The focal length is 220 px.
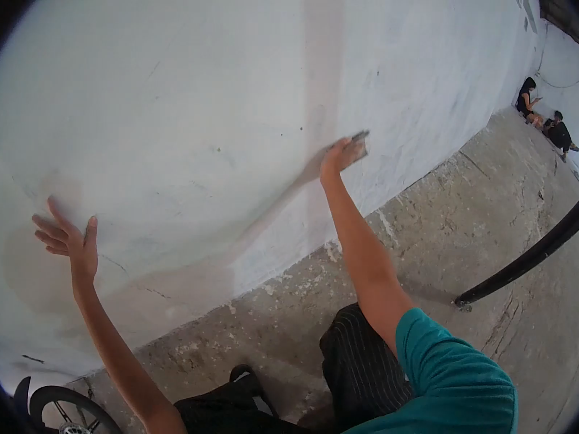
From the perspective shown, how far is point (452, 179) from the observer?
3.558 feet

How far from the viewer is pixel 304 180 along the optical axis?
1.690 feet

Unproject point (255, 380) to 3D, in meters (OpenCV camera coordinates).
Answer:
(-0.127, 0.579, 0.629)

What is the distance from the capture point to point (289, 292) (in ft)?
2.657

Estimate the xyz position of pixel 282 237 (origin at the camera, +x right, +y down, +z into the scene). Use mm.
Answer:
(-21, 60, 660)

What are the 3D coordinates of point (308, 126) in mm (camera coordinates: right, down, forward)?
(36, -175, 407)

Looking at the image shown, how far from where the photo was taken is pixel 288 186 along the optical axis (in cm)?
49.9

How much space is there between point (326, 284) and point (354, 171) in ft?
1.462

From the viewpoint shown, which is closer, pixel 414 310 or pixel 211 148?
pixel 414 310

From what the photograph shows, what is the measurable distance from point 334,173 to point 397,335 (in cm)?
32.8

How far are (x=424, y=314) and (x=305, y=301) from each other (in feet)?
1.966

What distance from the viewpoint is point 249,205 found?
1.559 ft

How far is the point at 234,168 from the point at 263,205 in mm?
139

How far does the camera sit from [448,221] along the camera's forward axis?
92.6cm

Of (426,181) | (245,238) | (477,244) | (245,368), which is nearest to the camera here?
(245,238)

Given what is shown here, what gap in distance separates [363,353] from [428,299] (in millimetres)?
649

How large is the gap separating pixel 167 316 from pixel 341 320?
58.4cm

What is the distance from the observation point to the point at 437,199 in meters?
1.001

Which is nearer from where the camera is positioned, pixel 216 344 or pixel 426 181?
pixel 216 344

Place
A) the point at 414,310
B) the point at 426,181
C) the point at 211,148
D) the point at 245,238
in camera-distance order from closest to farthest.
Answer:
the point at 414,310
the point at 211,148
the point at 245,238
the point at 426,181

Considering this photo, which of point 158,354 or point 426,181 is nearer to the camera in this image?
point 158,354

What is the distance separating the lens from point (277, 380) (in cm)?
62.0

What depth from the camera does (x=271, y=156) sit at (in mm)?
407
